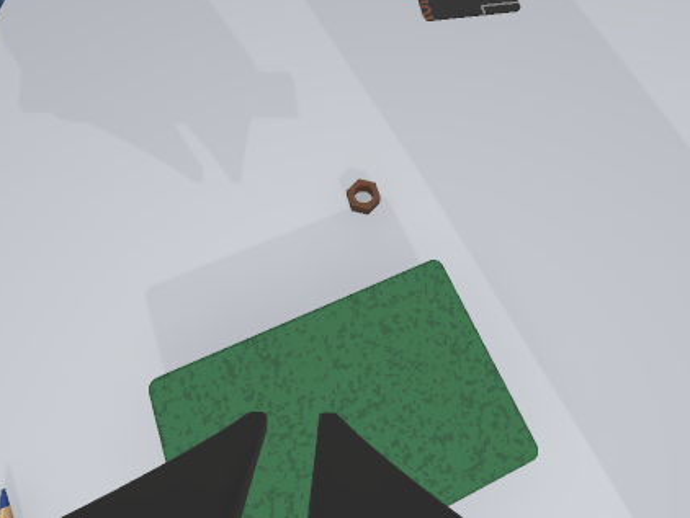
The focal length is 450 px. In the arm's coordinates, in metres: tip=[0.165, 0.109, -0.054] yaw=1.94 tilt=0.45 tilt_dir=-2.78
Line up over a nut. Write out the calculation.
Nut: pixel (367, 188)
Where the gripper would land: (306, 414)
Offset right in the picture ≈ 0.021 m
Offset up in the picture ≈ 0.088 m
Picture right, in the arm's axes = (cos(yaw), sin(yaw)) = (cos(1.94), sin(1.94)) = (-0.361, 0.933)
Picture up, in the arm's axes = (-sin(yaw), cos(yaw)) = (-0.933, -0.361)
Move = offset right * picture right + offset up * picture up = 0.021 * (-0.361, 0.933) + 0.088 * (-0.933, -0.361) = (-0.090, -0.012) m
New position = tip + move = (0.165, 0.109) + (-0.090, -0.012) = (0.075, 0.097) m
Length of the move = sqrt((-0.090)^2 + (-0.012)^2) = 0.091 m
Lined up already (within 0.02 m)? 0.091 >= 0.02, so no
